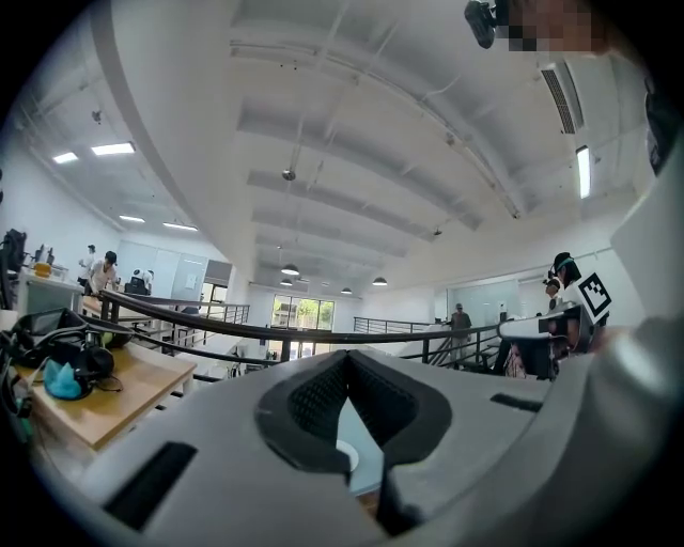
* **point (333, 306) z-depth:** 746.7cm
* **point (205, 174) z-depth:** 156.8cm
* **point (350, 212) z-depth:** 387.5cm
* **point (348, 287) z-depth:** 779.0cm
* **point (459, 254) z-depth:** 418.5cm
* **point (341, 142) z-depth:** 227.3cm
